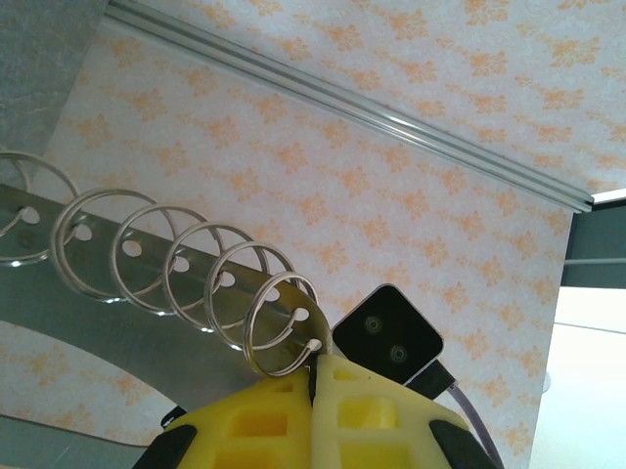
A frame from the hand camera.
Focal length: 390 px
- Along the viewing direction, how far away is the point at (x=279, y=410)?
[A] 37 mm [B] 134 mm [C] 71 mm
- C
- Need depth of the point at (x=417, y=264) from the camera.
[A] 327 mm [B] 705 mm
- B
- Compute the depth of the point at (x=125, y=42) in camera coordinates.
[A] 619 mm [B] 417 mm
- A
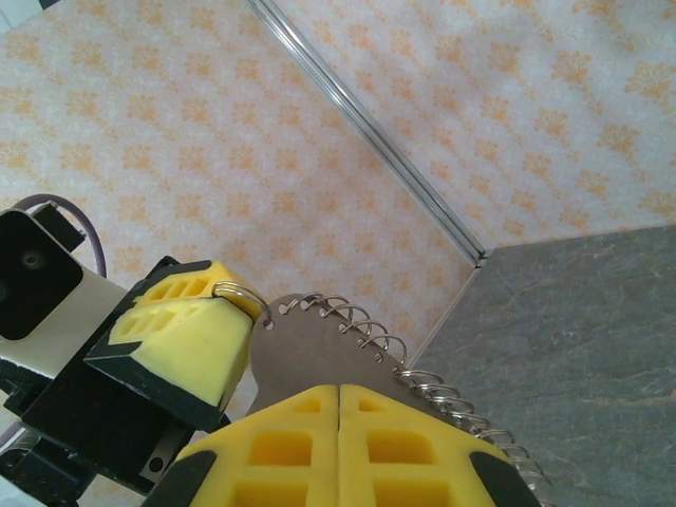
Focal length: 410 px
- Along the viewing direction, how far away is the point at (x=332, y=361)?
[A] 146 mm [B] 94 mm
- A
- Need depth of the point at (x=584, y=41) from the camera.
[A] 1042 mm [B] 519 mm
- B
- Compute the depth of the point at (x=452, y=74) in camera coordinates.
[A] 688 mm [B] 1101 mm
- A
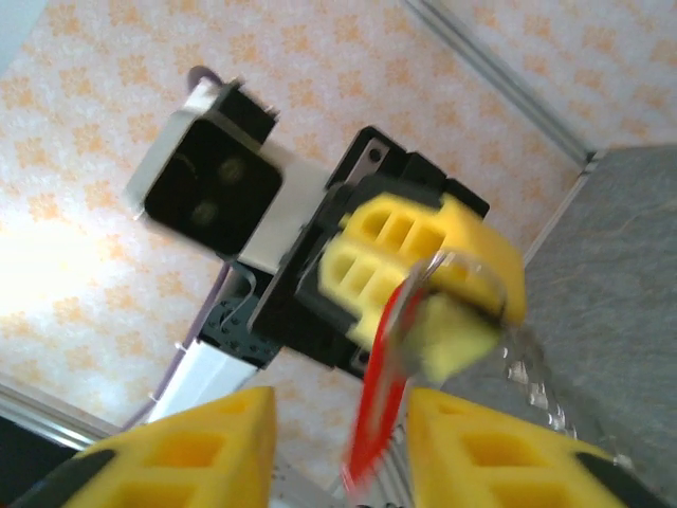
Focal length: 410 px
- Along the viewing direction, how far away is the point at (x=585, y=41)?
[A] 606 mm [B] 1222 mm
- A
- Need depth of the point at (x=436, y=482) from the camera.
[A] 98 mm [B] 70 mm [C] 139 mm
- B
- Compute the depth of the point at (x=465, y=383) in camera coordinates.
[A] 1522 mm [B] 744 mm
- B
